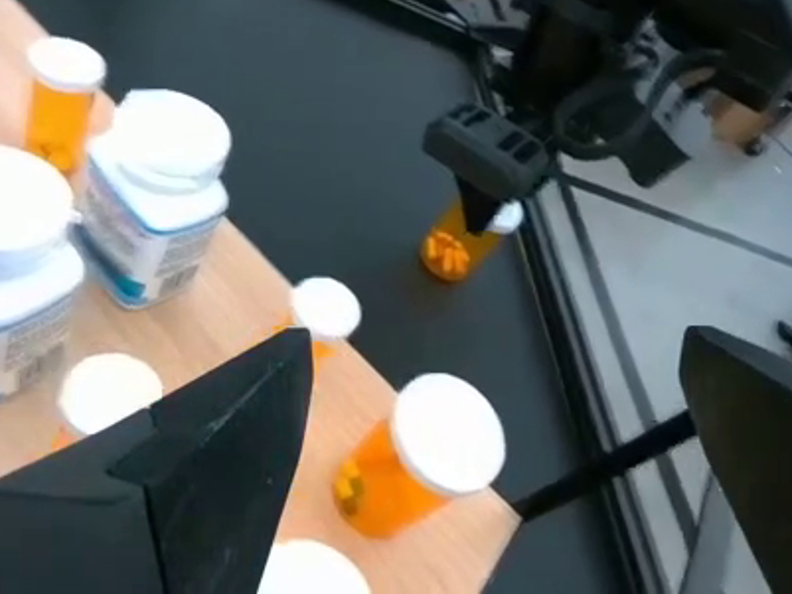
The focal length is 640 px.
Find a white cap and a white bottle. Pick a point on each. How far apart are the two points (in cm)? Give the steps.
White cap: at (445, 423), depth ≈ 23.3 cm
White bottle: at (157, 198), depth ≈ 23.1 cm
Offset in the image plane ≈ 13.3 cm
Depth offset = 23.3 − 23.1 = 0.2 cm
Total distance = √(offset in the image plane² + depth offset²) = √(13.3² + 0.2²) = 13.3 cm
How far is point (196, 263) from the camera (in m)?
0.28
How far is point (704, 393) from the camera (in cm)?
9.9
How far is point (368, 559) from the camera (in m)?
0.26
